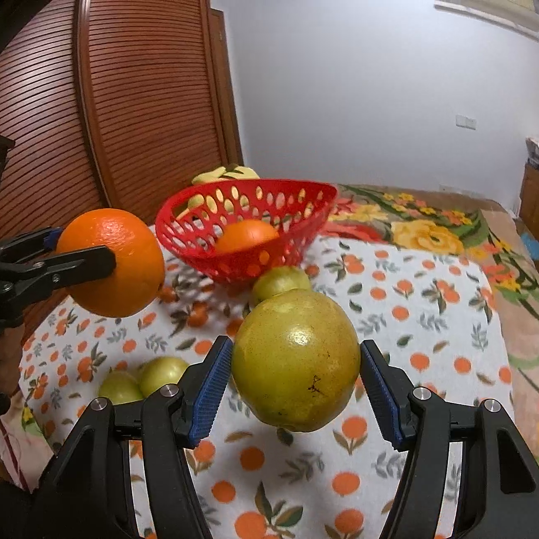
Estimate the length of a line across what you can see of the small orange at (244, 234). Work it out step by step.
Real span ≈ 7.2 cm
Endpoints: (216, 242), (272, 227)
Apparent span = √((272 - 216)² + (242 - 227)²) = 58 px
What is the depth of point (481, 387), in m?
0.184
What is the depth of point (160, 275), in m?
0.160
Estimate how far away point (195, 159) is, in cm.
106.3
